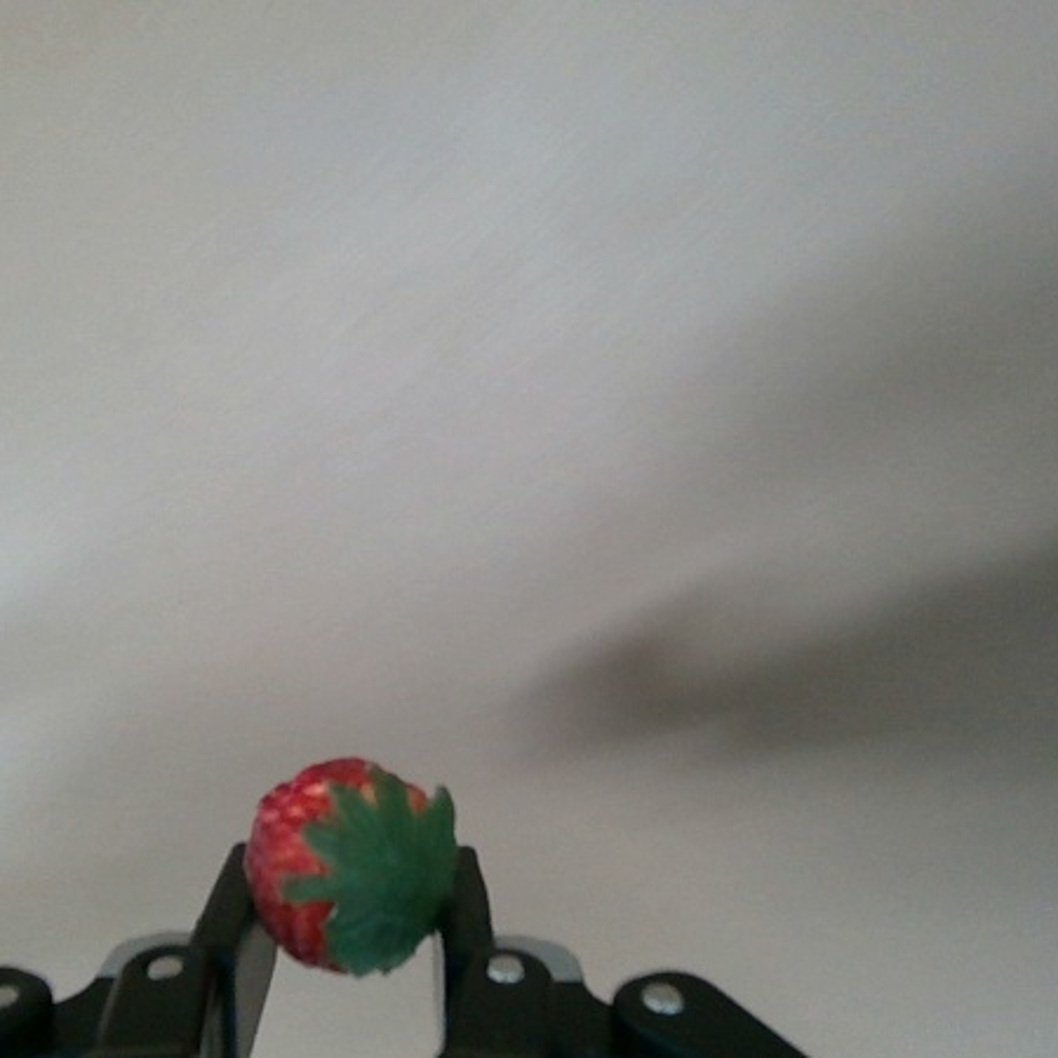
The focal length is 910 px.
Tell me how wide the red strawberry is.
0.032 m
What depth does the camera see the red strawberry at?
0.136 m
